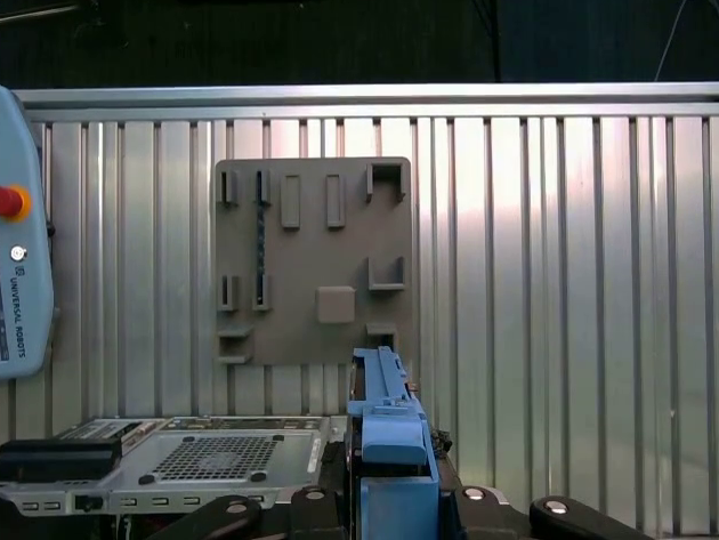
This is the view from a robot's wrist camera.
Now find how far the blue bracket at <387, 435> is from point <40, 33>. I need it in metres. 1.698
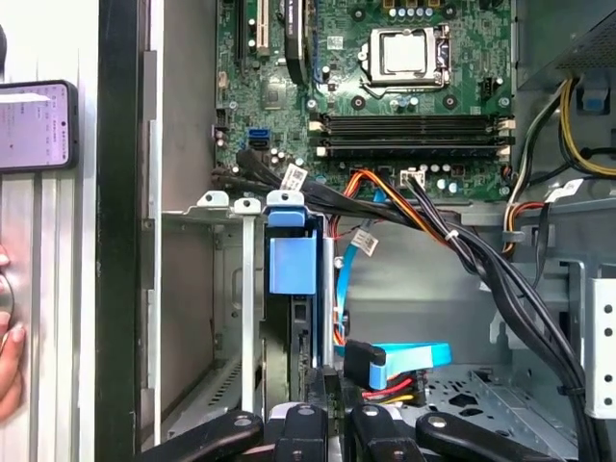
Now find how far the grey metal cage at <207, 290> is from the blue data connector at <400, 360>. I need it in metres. 0.206
